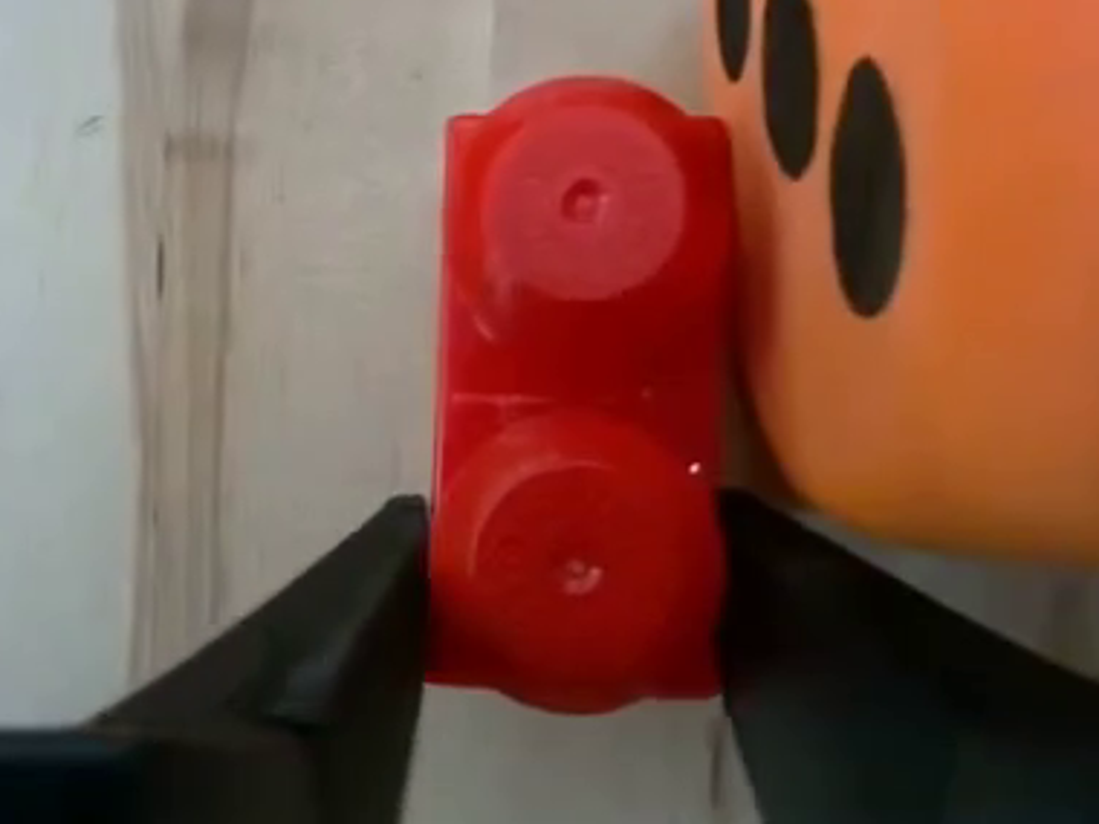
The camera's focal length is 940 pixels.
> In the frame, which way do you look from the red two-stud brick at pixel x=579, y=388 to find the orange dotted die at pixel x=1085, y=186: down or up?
Up
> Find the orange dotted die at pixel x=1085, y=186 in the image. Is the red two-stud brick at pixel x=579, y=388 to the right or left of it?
Left
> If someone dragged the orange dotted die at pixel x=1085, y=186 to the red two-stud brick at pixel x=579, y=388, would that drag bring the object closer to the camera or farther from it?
Farther
